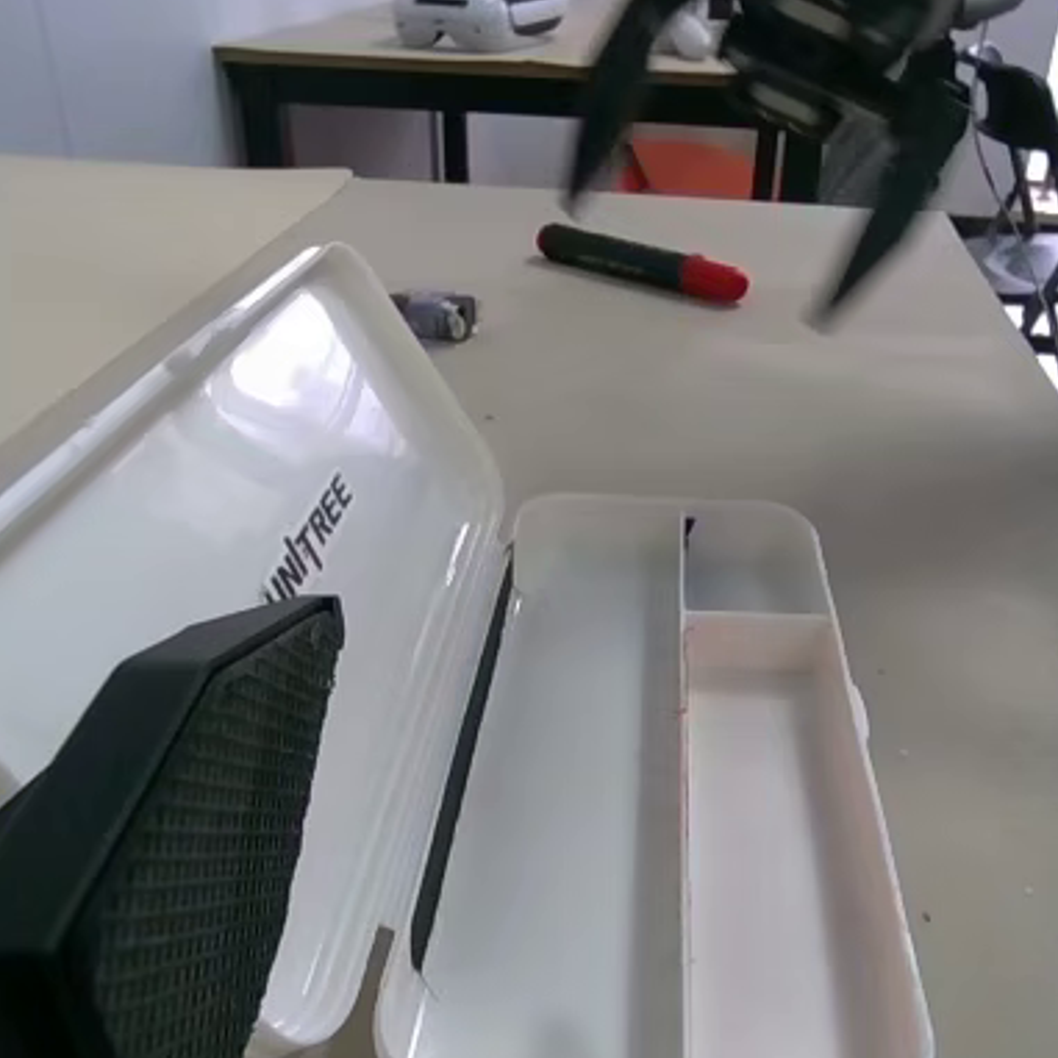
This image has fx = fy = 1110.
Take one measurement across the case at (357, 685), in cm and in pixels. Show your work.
True span: about 16.5 cm
Endpoints: (21, 483), (929, 1031)
Apparent span = sqrt((929 - 21)^2 + (1031 - 483)^2) = 1061 px
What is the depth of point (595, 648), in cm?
28.8
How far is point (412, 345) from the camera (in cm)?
29.0
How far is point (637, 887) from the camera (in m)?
0.219
